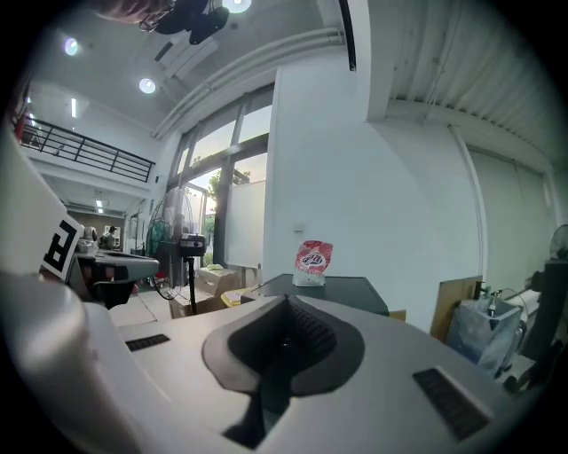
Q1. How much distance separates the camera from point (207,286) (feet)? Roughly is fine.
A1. 5 ft

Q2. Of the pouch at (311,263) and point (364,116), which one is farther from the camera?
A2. Point (364,116)

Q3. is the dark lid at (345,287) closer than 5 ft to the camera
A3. Yep

